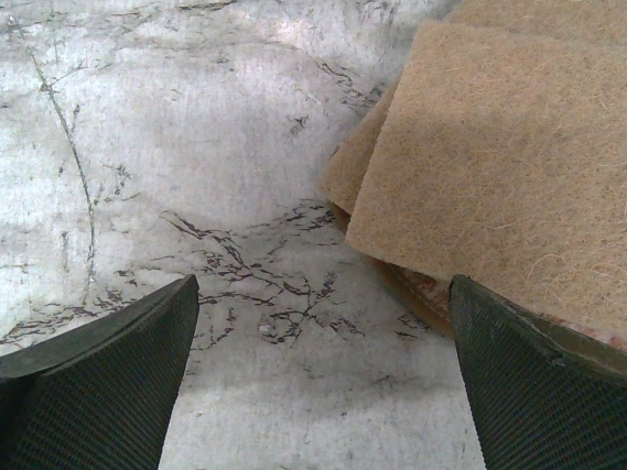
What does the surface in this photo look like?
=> It is a pale grey, marble-like surface with dark, crack-like veins.
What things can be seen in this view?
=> Tan felt-like pieces, a round-edged item partly hidden beneath them, and two dark ribbed gripper fingers are in view.
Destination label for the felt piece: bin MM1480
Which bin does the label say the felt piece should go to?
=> MM1480
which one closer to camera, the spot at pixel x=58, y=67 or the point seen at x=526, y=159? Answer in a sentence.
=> Between the spot at pixel x=58, y=67 and the point seen at x=526, y=159, the lens is nearest to the point seen at x=526, y=159.
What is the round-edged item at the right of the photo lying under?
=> Tan felt-like pieces
